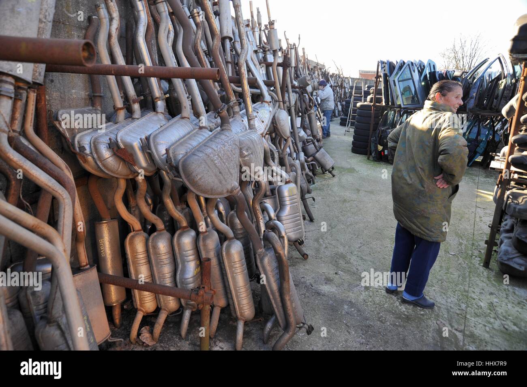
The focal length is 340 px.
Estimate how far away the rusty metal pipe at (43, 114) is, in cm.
168.7
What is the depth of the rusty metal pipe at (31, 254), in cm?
155.3
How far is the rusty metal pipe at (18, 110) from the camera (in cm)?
145.0
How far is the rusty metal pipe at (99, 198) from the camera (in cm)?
213.5
